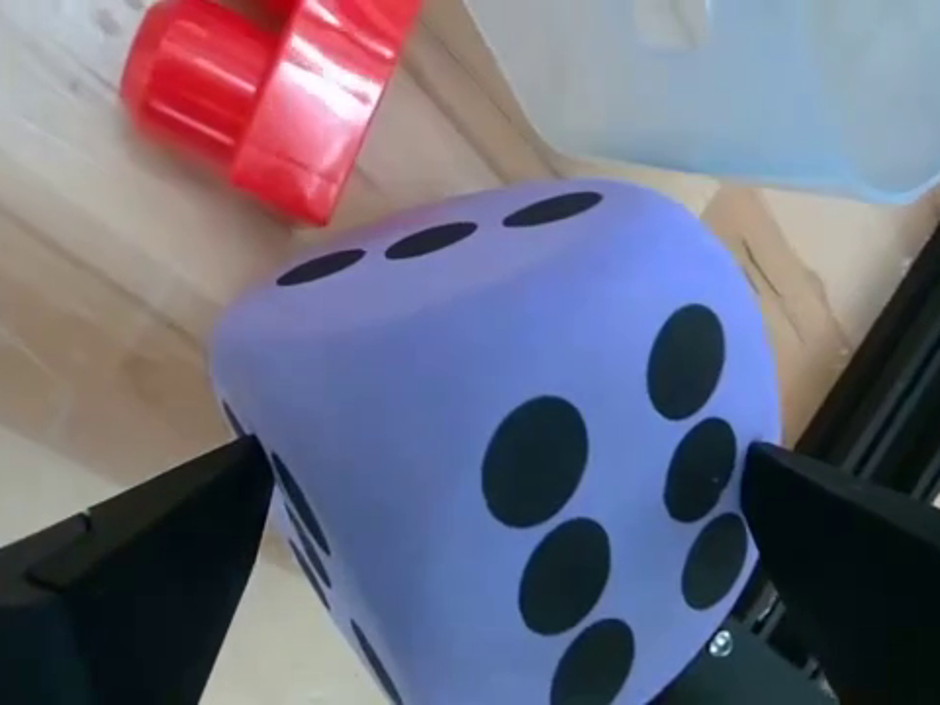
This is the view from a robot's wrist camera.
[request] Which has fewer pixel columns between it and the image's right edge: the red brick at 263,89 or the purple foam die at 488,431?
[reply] The purple foam die.
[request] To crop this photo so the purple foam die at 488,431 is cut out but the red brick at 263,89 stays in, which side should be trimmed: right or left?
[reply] Right.
